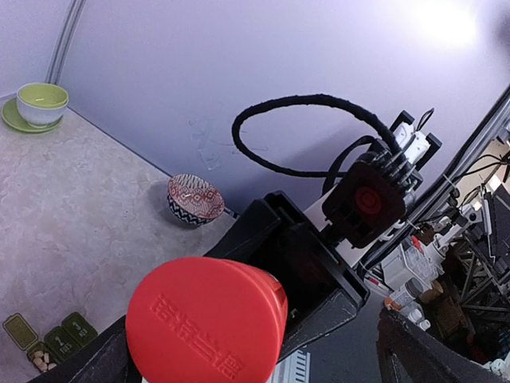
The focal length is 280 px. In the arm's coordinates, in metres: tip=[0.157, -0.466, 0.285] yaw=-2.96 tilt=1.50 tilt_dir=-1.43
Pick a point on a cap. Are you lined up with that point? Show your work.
Cap: at (205, 323)
Going straight down, the gripper lands: below the image
Gap right in the image ≈ -0.024 m
Gap up in the image ≈ -0.009 m (measured parallel to the ground, though from here the point appears above the landing spot)
Image right, in the arm's axes = (cos(yaw), sin(yaw)) = (cos(-2.96), sin(-2.96)) = (-0.984, -0.181)
Image up, in the arm's axes = (-sin(yaw), cos(yaw)) = (0.181, -0.984)
Move = gap right × image right + gap up × image up = -0.024 × (-0.984, -0.181) + (-0.009) × (0.181, -0.984) = (0.022, 0.013) m
New position = tip + move = (0.157, -0.466) + (0.022, 0.013) = (0.179, -0.453) m
Distance to move = √(0.022² + 0.013²) = 0.026 m
Lined up (within 0.02 m)? 0.026 ≥ 0.02, so no
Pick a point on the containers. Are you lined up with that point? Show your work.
Containers: at (50, 341)
Going straight down, the gripper lands: below the image
Gap right in the image ≈ -0.112 m
Gap up in the image ≈ 0.051 m
Image right, in the arm's axes = (cos(yaw), sin(yaw)) = (cos(-2.96), sin(-2.96)) = (-0.984, -0.181)
Image up, in the arm's axes = (-sin(yaw), cos(yaw)) = (0.181, -0.984)
Move = gap right × image right + gap up × image up = -0.112 × (-0.984, -0.181) + 0.051 × (0.181, -0.984) = (0.119, -0.030) m
New position = tip + move = (0.157, -0.466) + (0.119, -0.030) = (0.276, -0.496) m
Distance to move = √(0.119² + (-0.030)²) = 0.123 m
Lined up (within 0.02 m)? 0.123 ≥ 0.02, so no
